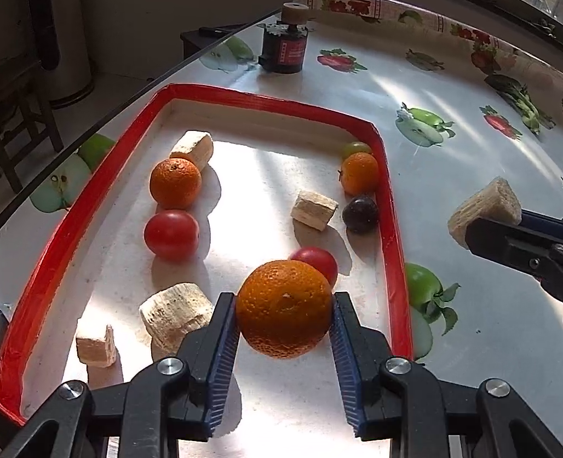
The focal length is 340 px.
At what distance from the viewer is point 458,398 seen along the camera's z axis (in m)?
0.069

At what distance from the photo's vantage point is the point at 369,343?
9.1 centimetres

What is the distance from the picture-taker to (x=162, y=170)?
0.695 ft

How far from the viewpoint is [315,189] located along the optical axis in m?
0.267

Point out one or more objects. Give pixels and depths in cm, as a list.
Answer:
- dark plum (360, 213): 23.3 cm
- red-rimmed rectangular tray (32, 288): 14.2 cm

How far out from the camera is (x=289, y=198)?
25.6 centimetres

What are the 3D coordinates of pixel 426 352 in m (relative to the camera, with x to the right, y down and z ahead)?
(0.094, 0.081, 0.196)

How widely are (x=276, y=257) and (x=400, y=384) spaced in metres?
0.152

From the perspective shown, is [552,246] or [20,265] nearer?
[552,246]

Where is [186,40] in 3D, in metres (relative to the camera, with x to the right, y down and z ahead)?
(-0.371, -0.727, 1.126)

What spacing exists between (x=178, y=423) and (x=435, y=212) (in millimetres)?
272

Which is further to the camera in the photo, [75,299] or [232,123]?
[232,123]

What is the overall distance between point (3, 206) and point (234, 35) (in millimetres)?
1337

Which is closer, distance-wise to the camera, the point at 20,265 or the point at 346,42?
the point at 20,265

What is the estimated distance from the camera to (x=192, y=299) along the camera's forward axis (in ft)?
0.516

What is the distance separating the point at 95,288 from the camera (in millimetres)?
181

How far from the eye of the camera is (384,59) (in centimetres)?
49.2

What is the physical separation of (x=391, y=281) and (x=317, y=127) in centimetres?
17.0
